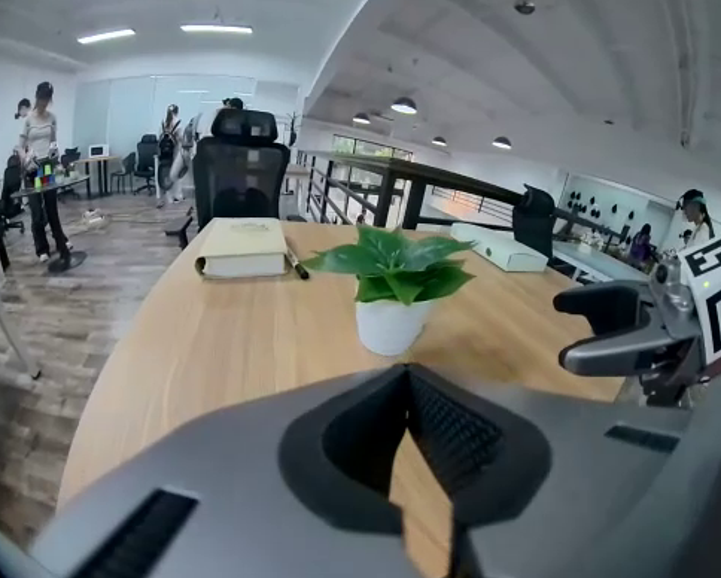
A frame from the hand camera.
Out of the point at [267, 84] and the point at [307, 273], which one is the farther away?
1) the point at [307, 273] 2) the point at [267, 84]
2
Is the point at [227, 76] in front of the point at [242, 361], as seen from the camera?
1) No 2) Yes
1
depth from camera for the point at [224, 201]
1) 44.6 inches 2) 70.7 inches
1
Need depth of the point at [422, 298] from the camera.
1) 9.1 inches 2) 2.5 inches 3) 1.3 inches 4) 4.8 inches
1
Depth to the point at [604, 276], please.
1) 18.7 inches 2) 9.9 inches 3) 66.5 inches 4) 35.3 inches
4
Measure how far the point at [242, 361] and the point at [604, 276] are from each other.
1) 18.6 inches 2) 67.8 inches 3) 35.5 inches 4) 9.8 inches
2
